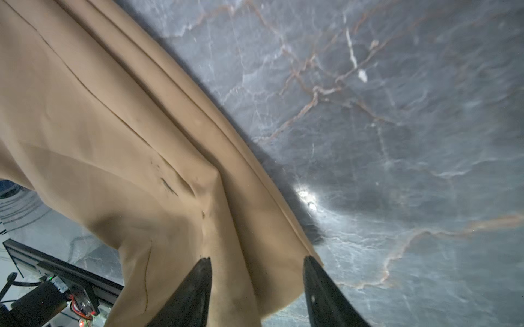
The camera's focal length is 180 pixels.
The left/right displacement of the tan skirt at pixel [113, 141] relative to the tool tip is 0.13 metres to the left.
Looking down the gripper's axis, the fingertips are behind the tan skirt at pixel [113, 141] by 0.08 metres.
